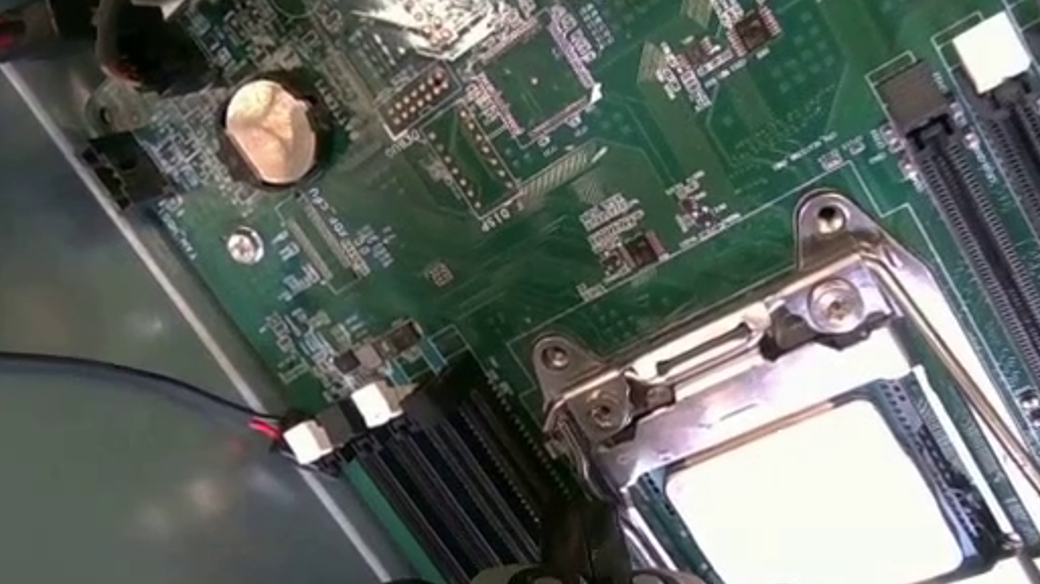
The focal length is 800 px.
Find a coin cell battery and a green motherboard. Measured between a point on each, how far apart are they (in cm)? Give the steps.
Coin cell battery: pixel (270, 126), depth ≈ 15.2 cm
Green motherboard: pixel (540, 78), depth ≈ 13.9 cm
Offset across the image ≈ 5.1 cm
Depth offset = 15.2 - 13.9 = 1.3 cm
Straight-line distance = sqrt(offset across the image^2 + depth offset^2) = sqrt(5.1^2 + 1.3^2) = 5.3 cm
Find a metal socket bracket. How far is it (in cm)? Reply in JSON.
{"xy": [826, 309], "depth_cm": 13.3}
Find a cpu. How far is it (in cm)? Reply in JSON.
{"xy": [805, 514], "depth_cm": 14.6}
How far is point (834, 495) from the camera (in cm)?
14.3
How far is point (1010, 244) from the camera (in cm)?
12.2
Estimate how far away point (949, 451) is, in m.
0.137
